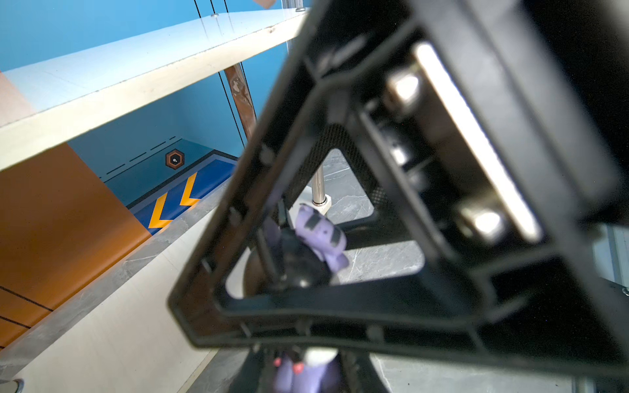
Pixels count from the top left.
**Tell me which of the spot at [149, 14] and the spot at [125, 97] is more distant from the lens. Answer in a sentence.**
That's the spot at [149, 14].

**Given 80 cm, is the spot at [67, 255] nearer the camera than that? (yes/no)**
Yes.

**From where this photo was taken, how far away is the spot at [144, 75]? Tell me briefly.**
About 13.8 cm.

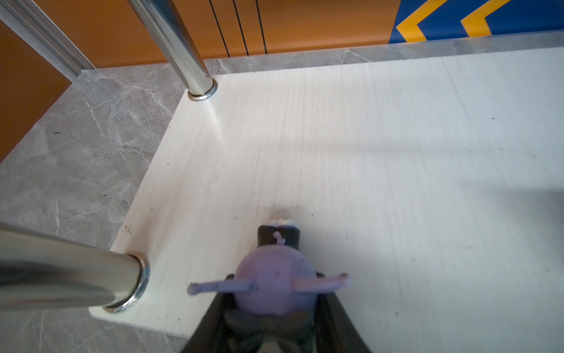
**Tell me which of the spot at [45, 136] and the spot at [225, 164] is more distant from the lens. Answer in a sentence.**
That's the spot at [45, 136].

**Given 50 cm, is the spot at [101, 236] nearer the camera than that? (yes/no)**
Yes.

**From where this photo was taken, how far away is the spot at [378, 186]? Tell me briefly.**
About 12.1 cm.

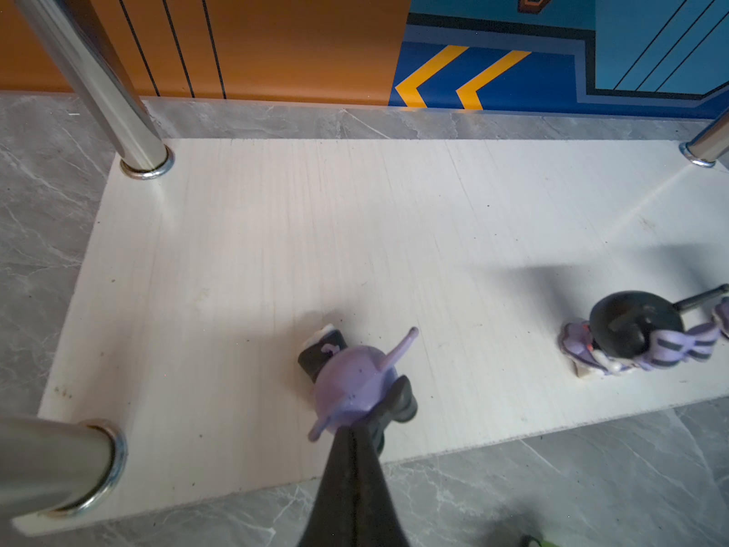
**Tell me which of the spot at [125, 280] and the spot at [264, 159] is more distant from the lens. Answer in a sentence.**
That's the spot at [264, 159].

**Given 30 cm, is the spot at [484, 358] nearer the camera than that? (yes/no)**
Yes.

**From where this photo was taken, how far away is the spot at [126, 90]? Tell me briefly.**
About 15.6 cm.

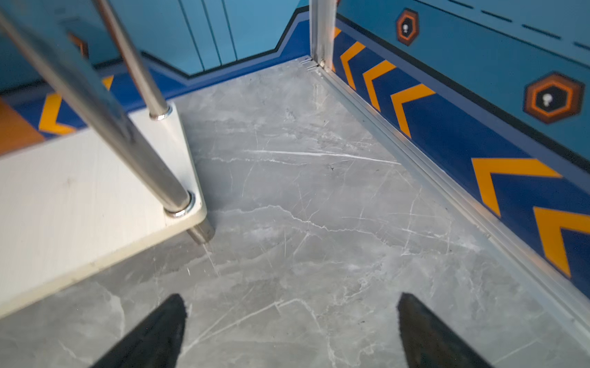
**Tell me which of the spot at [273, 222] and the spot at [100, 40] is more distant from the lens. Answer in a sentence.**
That's the spot at [100, 40].

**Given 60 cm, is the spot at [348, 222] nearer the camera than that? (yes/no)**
Yes.

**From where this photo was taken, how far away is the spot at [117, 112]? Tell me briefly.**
About 14.5 cm.

